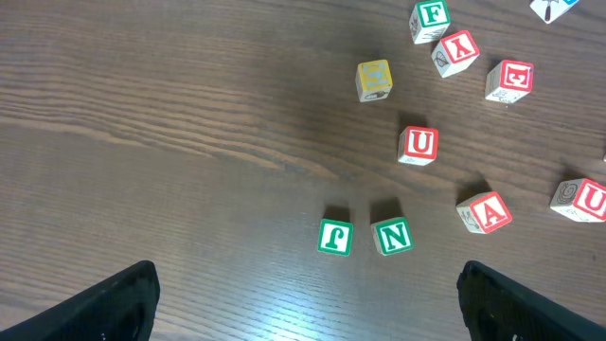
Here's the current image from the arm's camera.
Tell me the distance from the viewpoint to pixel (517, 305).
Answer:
0.068 meters
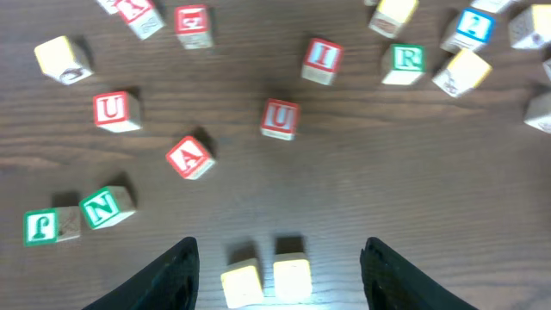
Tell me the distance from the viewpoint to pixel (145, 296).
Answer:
0.062 meters
